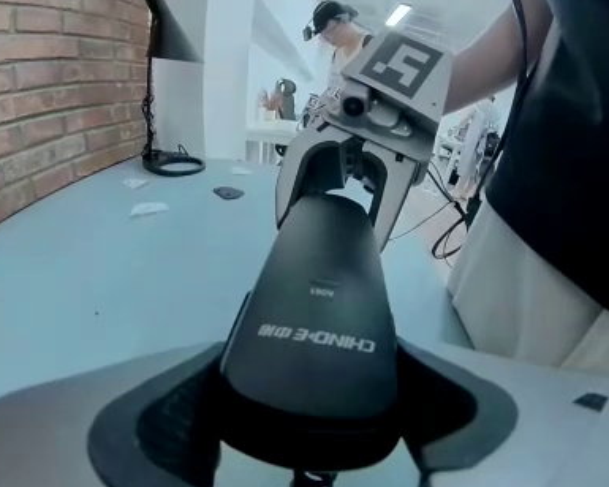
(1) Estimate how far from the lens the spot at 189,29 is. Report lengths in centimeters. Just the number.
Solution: 51.6
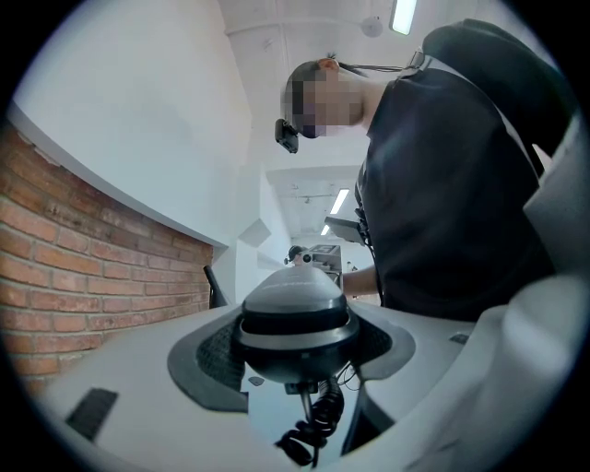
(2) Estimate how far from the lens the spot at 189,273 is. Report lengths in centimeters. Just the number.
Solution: 63.7
